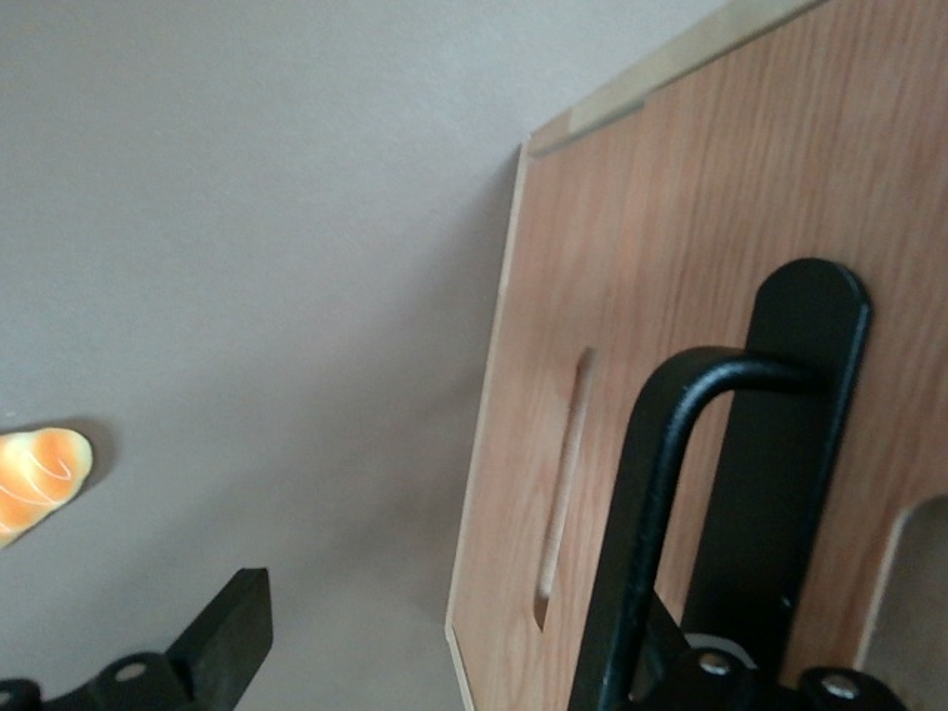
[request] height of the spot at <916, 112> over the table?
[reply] 25.7 cm
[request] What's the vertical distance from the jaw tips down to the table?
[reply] 19.9 cm
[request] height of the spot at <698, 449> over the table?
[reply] 22.3 cm
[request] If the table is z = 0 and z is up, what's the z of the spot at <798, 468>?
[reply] 25.4 cm
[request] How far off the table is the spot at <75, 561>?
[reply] 0.0 cm
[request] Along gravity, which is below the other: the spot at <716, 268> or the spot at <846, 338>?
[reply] The spot at <716, 268>
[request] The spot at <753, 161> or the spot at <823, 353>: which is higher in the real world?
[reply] The spot at <823, 353>
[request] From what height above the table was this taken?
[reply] 34.7 cm
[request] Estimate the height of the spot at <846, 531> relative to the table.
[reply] 26.5 cm
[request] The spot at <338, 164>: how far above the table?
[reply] 0.0 cm
